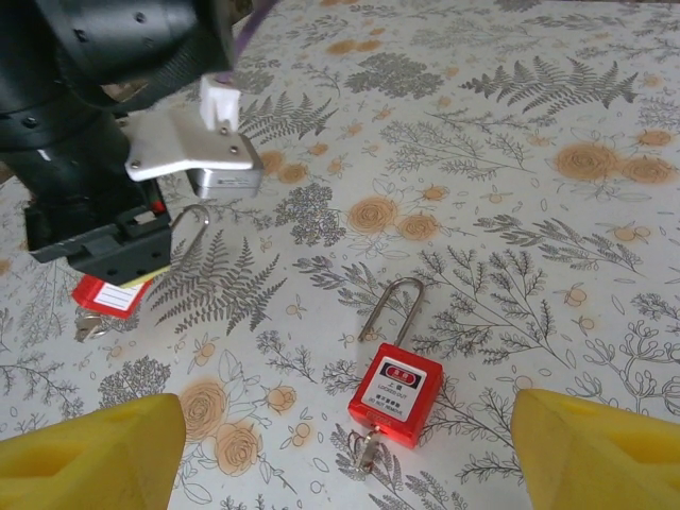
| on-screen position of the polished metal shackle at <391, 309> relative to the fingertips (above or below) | above |
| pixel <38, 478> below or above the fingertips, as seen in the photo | below |
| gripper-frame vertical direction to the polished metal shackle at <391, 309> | down |
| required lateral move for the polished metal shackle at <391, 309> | right |
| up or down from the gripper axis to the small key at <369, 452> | down |
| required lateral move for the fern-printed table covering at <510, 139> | right |
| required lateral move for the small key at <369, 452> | right |
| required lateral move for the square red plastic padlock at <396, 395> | right |
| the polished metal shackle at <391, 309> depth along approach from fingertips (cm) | 17.2 |
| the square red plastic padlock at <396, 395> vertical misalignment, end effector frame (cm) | down: 9.3 |
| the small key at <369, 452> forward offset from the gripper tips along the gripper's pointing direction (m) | 0.088 |
